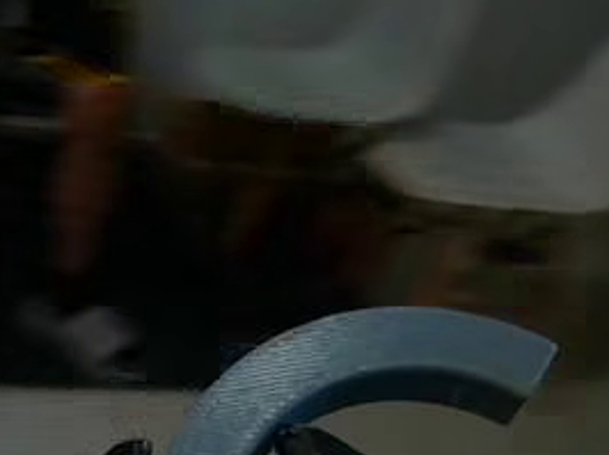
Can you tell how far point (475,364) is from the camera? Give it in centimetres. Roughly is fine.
11
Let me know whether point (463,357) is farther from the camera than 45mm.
yes
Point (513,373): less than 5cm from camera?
no
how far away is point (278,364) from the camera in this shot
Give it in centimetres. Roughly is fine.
11
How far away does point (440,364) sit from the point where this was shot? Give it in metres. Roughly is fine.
0.11
